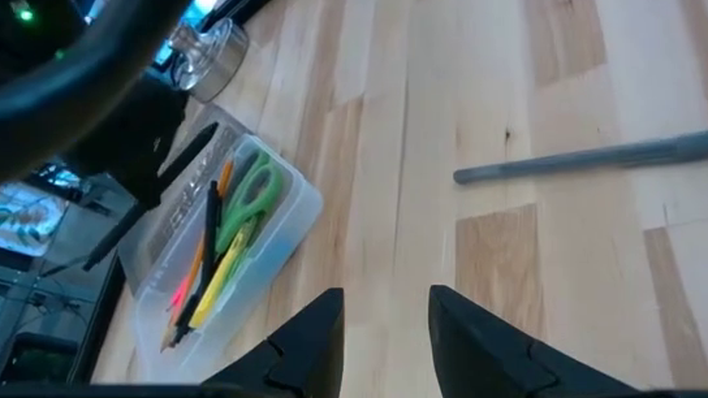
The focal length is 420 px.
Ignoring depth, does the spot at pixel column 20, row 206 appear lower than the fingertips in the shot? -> No.
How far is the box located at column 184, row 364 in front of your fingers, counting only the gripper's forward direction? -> Close to 7.0 inches.
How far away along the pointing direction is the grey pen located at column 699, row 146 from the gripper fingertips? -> About 3.4 inches.
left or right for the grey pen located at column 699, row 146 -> Looks like right.
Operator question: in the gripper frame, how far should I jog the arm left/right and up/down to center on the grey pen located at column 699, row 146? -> It's 5.5 inches to the right and 1.2 inches up in the gripper's frame.
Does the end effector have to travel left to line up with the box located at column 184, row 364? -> Yes
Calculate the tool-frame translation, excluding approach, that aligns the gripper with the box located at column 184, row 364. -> To line the gripper up with the box located at column 184, row 364 in its own frame, it should move 5.6 inches to the left and 6.0 inches down.
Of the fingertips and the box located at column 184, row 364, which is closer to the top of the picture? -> The fingertips are closer to the top edge than the box located at column 184, row 364.
